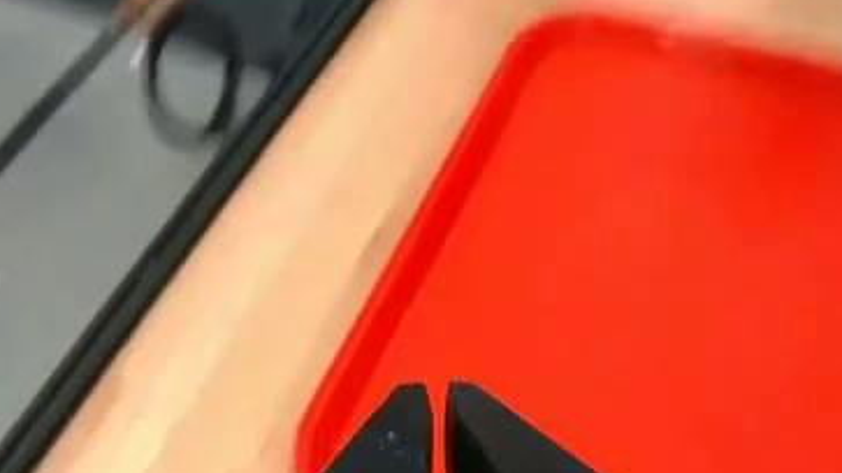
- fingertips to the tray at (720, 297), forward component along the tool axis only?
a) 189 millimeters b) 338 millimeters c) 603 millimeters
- b) 338 millimeters
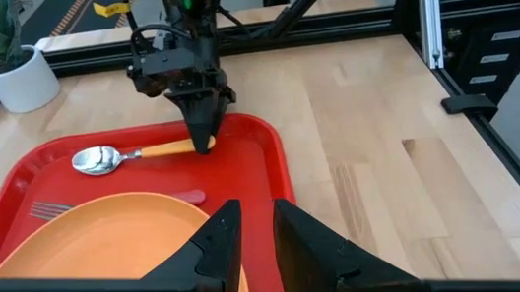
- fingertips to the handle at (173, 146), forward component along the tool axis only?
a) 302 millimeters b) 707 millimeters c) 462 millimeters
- a) 302 millimeters
